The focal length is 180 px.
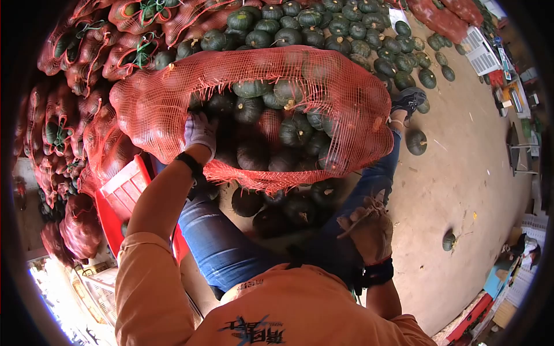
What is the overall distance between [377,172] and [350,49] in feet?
1.75

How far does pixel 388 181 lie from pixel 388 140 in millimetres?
161

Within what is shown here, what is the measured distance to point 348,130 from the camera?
1.160 ft

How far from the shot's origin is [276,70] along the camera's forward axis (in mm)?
340

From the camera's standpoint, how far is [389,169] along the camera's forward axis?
19.35 inches

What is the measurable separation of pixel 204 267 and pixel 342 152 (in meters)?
0.44

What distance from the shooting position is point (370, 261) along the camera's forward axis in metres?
0.35

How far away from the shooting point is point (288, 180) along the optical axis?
44.0cm

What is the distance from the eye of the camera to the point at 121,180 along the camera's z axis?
46.6 centimetres

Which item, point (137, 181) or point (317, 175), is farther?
point (137, 181)

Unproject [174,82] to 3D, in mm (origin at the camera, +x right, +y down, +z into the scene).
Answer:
(-255, -206, 323)

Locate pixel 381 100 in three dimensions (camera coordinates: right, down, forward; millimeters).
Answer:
(236, -168, 354)

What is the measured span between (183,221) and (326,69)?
52.8 centimetres

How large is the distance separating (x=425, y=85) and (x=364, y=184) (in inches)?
27.25

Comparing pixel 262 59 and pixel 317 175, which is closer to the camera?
pixel 262 59

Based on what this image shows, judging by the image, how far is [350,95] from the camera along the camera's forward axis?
33.9 cm

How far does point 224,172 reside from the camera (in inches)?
17.05

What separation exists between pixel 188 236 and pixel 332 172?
413 millimetres

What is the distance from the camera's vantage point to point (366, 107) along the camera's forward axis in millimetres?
350

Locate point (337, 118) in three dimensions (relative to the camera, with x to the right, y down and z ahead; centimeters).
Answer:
(11.4, -10.9, 34.8)
